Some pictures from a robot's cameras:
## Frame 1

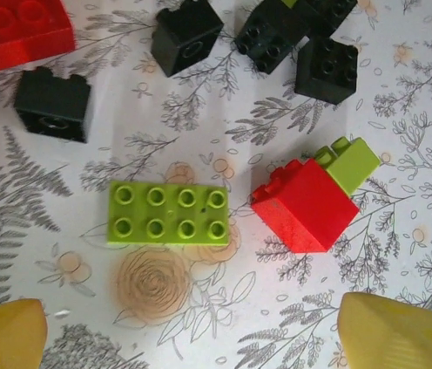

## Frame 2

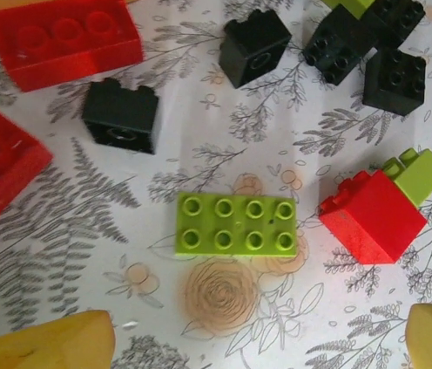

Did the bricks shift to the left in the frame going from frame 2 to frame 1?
yes

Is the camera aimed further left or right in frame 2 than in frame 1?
left

